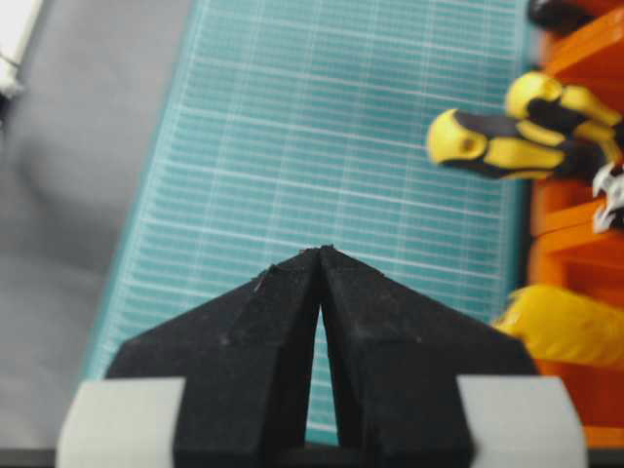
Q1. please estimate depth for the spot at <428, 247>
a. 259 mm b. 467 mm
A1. b. 467 mm

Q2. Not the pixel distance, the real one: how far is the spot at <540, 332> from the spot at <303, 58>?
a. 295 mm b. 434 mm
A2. a. 295 mm

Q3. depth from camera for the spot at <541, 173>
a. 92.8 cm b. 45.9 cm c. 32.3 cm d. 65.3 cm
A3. c. 32.3 cm

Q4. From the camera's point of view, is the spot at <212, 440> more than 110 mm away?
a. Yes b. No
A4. b. No

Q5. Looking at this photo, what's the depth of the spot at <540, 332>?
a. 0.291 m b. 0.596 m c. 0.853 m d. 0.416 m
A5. a. 0.291 m

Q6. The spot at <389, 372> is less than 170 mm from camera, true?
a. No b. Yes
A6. b. Yes

